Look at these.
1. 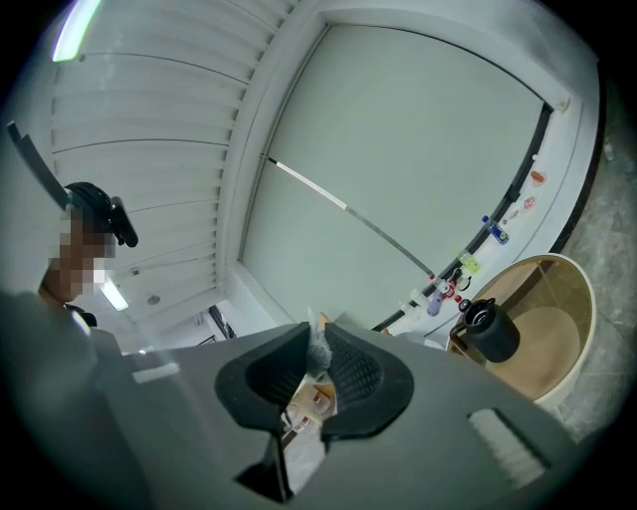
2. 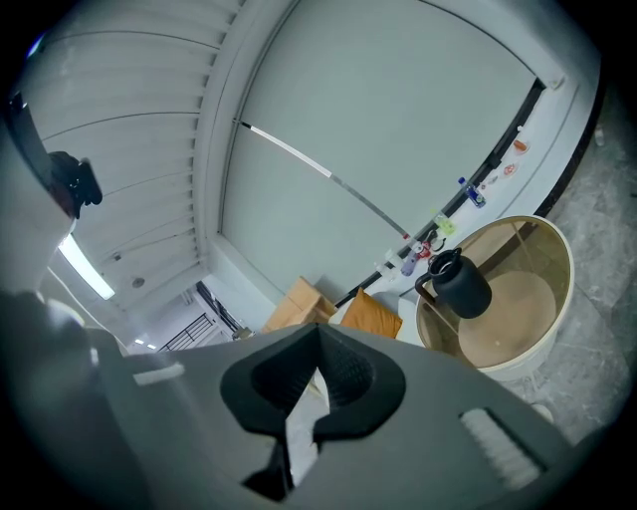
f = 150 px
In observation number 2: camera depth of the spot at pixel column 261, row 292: 202 cm
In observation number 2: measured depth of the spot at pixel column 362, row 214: 112 cm
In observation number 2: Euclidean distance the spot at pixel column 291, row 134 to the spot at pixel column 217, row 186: 134 cm
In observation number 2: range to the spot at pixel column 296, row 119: 100 cm
